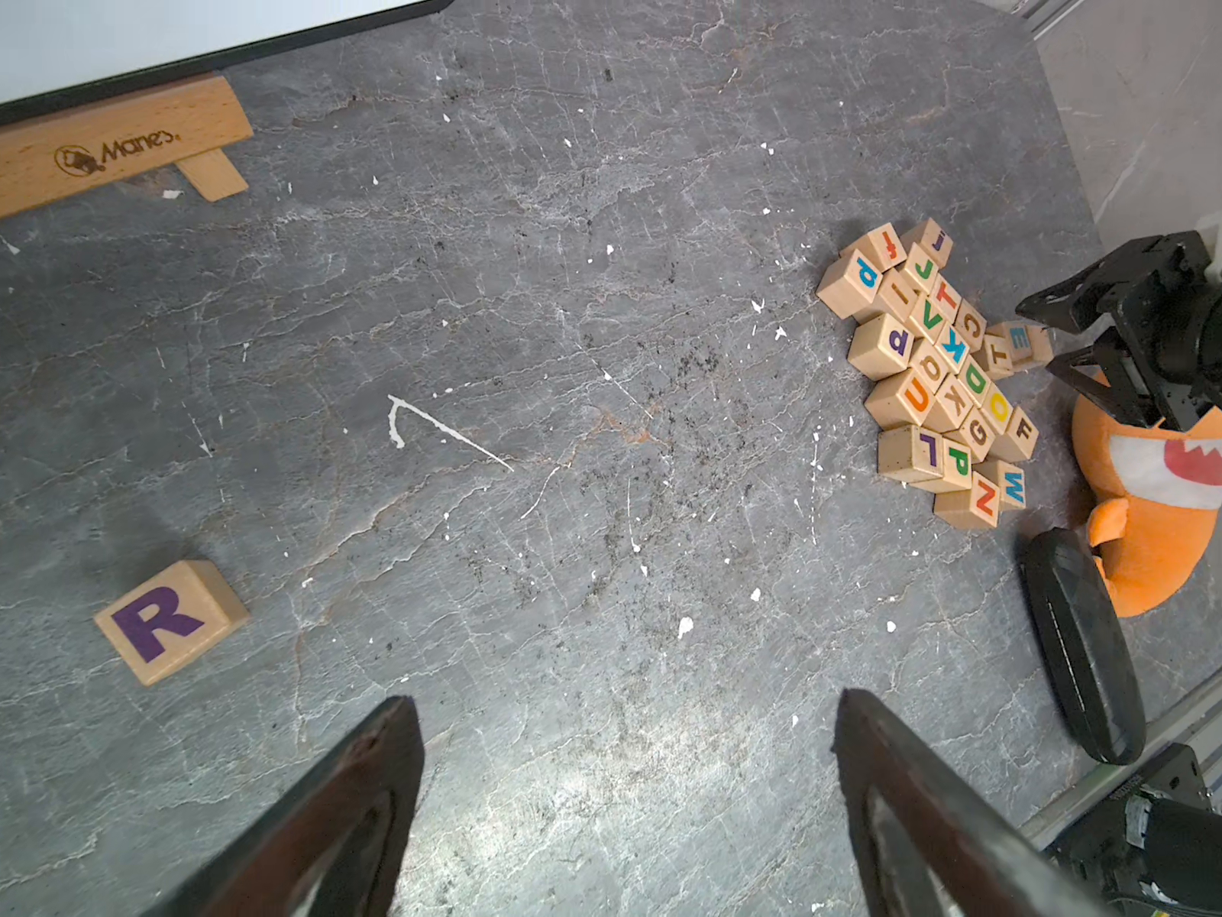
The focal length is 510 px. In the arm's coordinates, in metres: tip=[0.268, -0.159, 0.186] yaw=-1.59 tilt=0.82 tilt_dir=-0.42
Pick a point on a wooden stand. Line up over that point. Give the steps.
Wooden stand: pixel (30, 150)
Where the gripper would land: (487, 644)
Gap right in the picture ≈ -0.169 m
Gap up in the picture ≈ 0.155 m
Picture right, in the arm's axes = (cos(yaw), sin(yaw)) = (cos(-1.59), sin(-1.59)) = (-0.019, -1.000)
Picture up, in the arm's axes = (-sin(yaw), cos(yaw)) = (1.000, -0.019)
Move = gap right × picture right + gap up × picture up = -0.169 × (-0.019, -1.000) + 0.155 × (1.000, -0.019) = (0.158, 0.166) m
Goal = tip + move = (0.268, -0.159) + (0.158, 0.166) = (0.426, 0.007) m
Length of the move = √(0.158² + 0.166²) = 0.229 m
Lined up before the move (within 0.02 m)? 0.229 ≥ 0.02, so no
